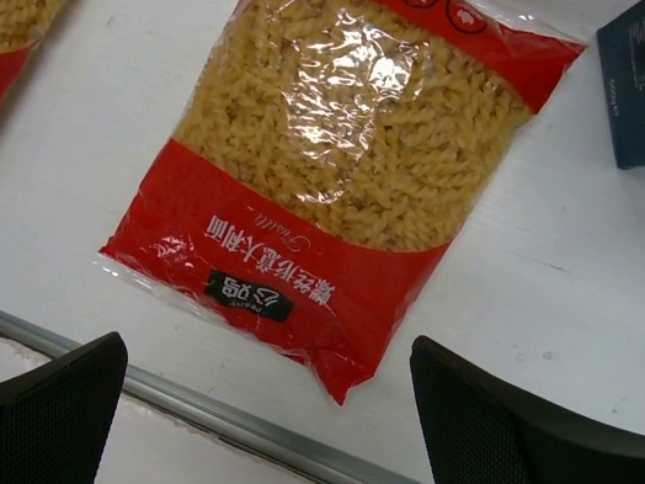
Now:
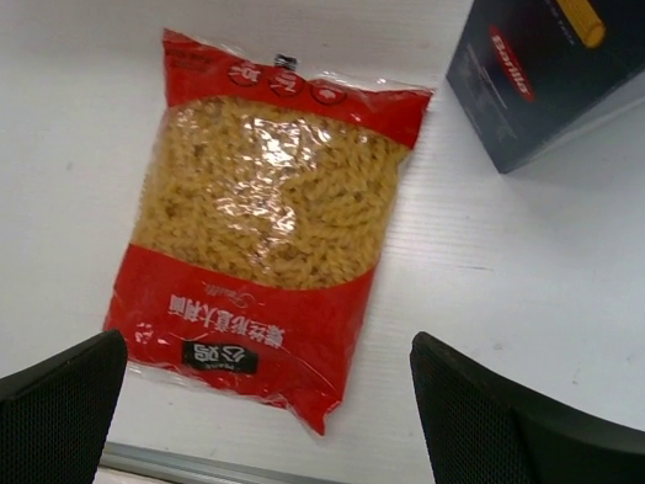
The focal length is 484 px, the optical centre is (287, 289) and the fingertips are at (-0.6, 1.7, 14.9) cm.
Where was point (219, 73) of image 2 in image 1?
out of view
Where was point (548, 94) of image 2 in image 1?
out of view
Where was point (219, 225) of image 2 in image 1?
[290, 148]
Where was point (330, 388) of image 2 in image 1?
[365, 360]
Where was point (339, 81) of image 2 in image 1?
[475, 4]
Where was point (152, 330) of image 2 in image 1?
[178, 248]
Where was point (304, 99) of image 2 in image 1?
[436, 16]
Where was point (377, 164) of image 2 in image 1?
[495, 122]
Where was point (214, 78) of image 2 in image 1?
out of view
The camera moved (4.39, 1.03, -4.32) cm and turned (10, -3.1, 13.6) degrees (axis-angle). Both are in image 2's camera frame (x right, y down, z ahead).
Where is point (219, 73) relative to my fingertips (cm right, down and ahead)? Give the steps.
In image 1: out of view, so can't triangulate
Estimated depth ≈ 28.7 cm
Right of the camera = (x − centre x) × depth / focal length = (219 − 287) × 28.7 / 484 = -4.0 cm
Down from the camera = (y − centre y) × depth / focal length = (73 − 289) × 28.7 / 484 = -12.8 cm
Offset = (right, down, depth) − fingertips = (-4.0, -12.8, 28.7) − (-0.6, 1.7, 14.9) = (-3.4, -14.5, 13.8) cm
Between the fingers? no
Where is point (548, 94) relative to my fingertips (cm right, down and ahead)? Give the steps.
In image 1: out of view, so can't triangulate
Estimated depth ≈ 19.9 cm
Right of the camera ≈ 10.9 cm
Down from the camera ≈ -8.1 cm
Offset = (right, down, depth) − fingertips = (10.9, -8.1, 19.9) − (-0.6, 1.7, 14.9) = (11.5, -9.8, 5.0) cm
Between the fingers? no
